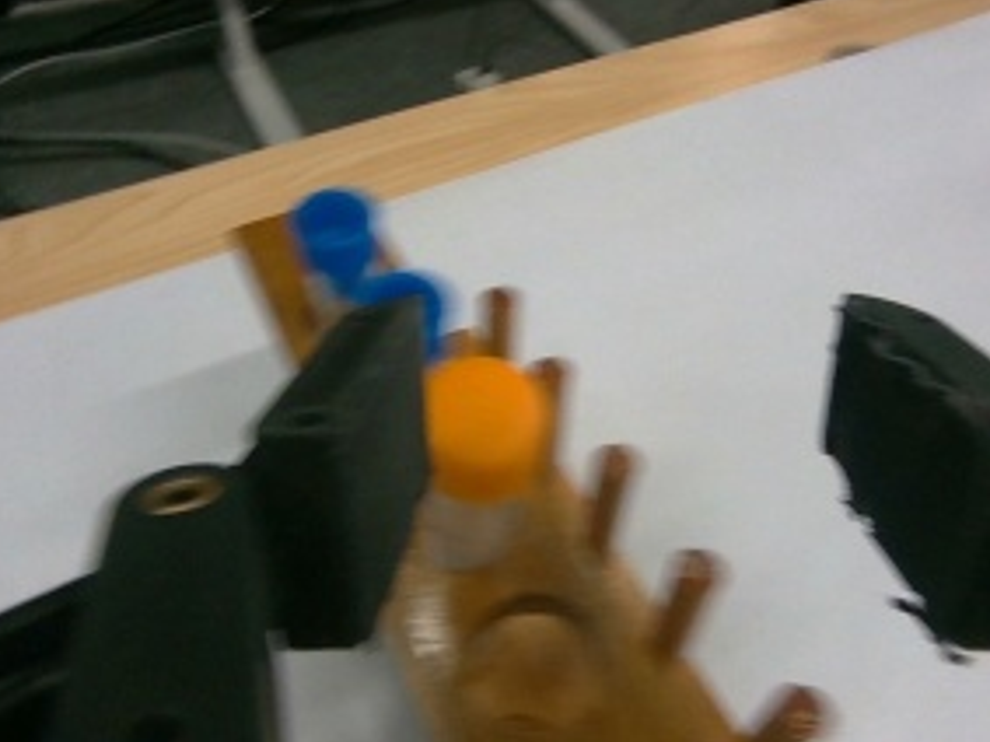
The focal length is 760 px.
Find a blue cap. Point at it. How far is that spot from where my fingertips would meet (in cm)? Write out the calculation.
Where the fingertips would meet: pixel (629, 371), depth ≈ 11.2 cm
Blue cap: pixel (334, 211), depth ≈ 15.0 cm
Ahead = object depth - fingertip depth = 15.0 - 11.2 = 3.8 cm
Right of the fingertips ≈ -5.5 cm
Down from the fingertips ≈ -2.9 cm
Total distance = √(ahead² + right² + down²) = √(3.8² + (-5.5)² + (-2.9)²) = 7.3 cm
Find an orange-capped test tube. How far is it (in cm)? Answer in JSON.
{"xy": [484, 400], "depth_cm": 11.5}
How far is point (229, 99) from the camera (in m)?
1.525
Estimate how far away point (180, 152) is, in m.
1.403
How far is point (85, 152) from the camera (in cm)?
138.9
